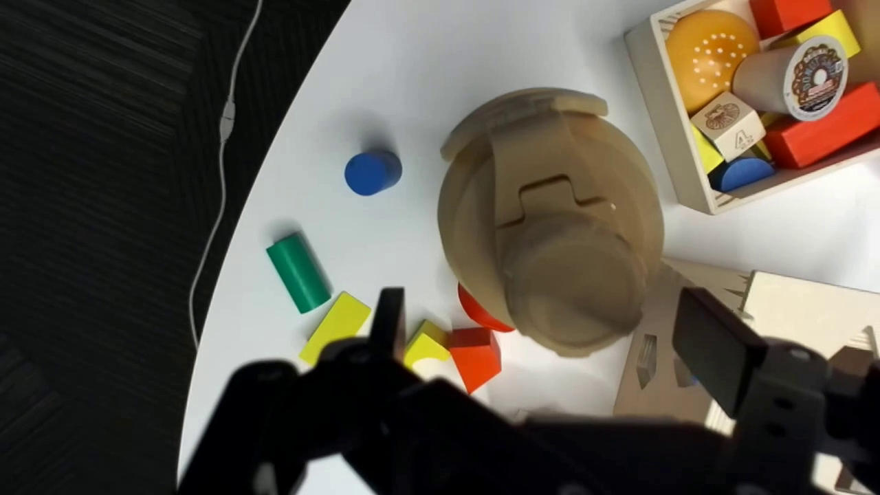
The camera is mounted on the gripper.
Prompt: The cap or the open wooden box, which one's closer?
Response: cap

Prompt: Would the pale cube make it through a 4 inches-wide passage?
Response: yes

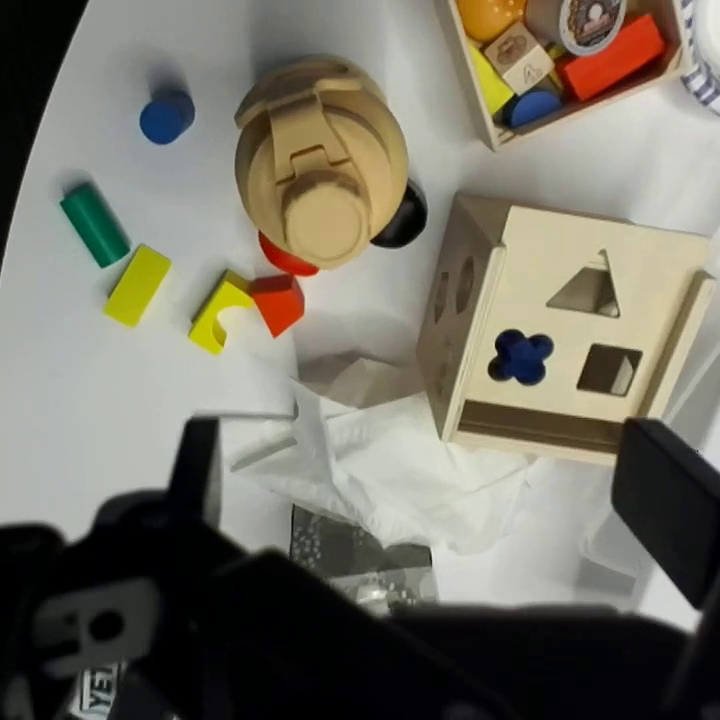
Prompt: The wooden shape-sorter box or the bottle, which one's closer?
Response: bottle

Prompt: Would the bottle make it through a 5 inches-wide passage?
Response: yes

